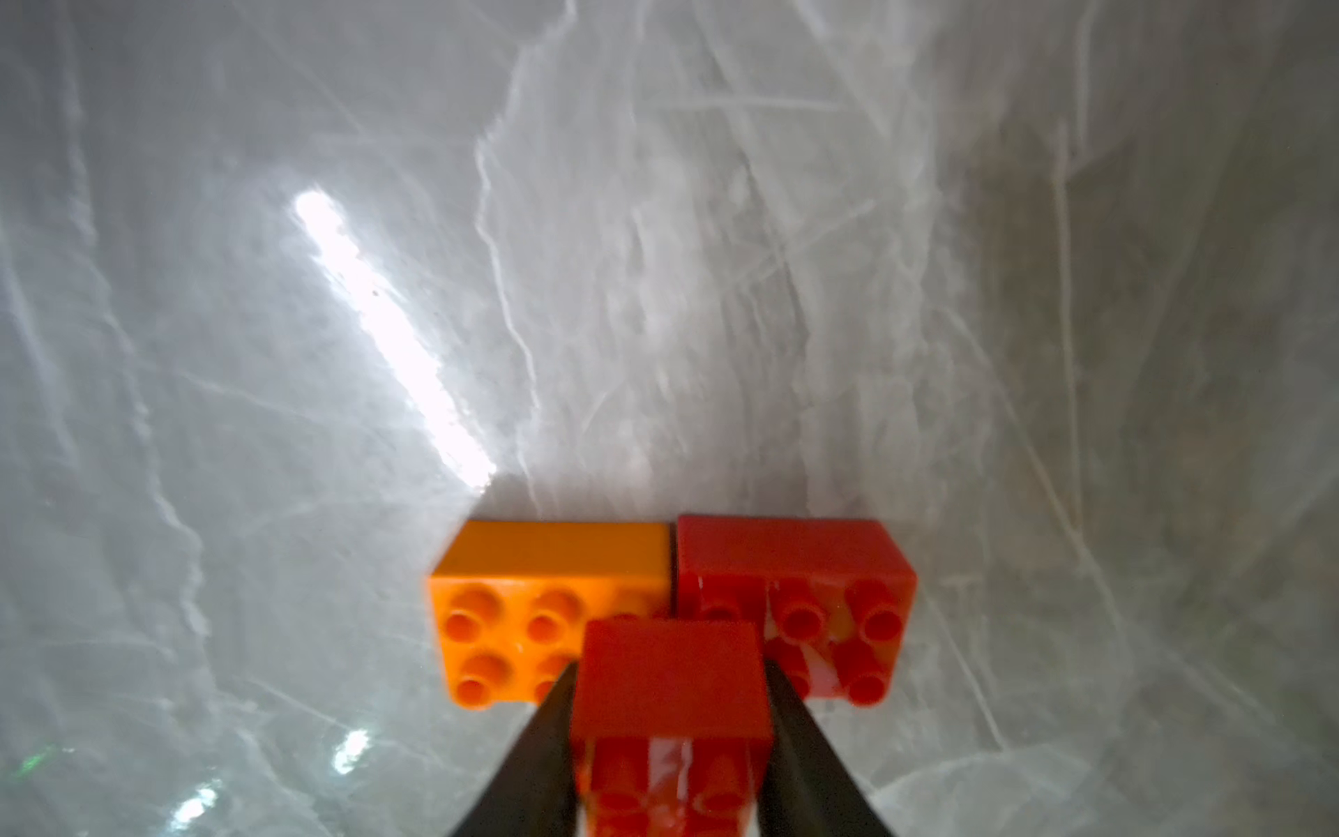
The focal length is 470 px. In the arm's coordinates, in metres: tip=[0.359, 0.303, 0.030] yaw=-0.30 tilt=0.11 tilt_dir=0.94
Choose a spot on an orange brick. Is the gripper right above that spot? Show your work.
Orange brick: at (523, 582)
Where the gripper would land: (669, 684)
Gap right in the image ≈ -0.029 m
Gap up in the image ≈ 0.019 m
Image right, in the arm's axes = (cos(yaw), sin(yaw)) = (cos(-0.30), sin(-0.30)) = (0.955, -0.296)
Image up, in the arm's axes = (-sin(yaw), cos(yaw)) = (0.296, 0.955)
Move = gap right × image right + gap up × image up = -0.029 × (0.955, -0.296) + 0.019 × (0.296, 0.955) = (-0.022, 0.027) m
New position = tip + move = (0.359, 0.303) + (-0.022, 0.027) = (0.337, 0.330) m
Length of the move = √((-0.022)² + 0.027²) = 0.035 m
Lined up (within 0.02 m)? 0.035 ≥ 0.02, so no
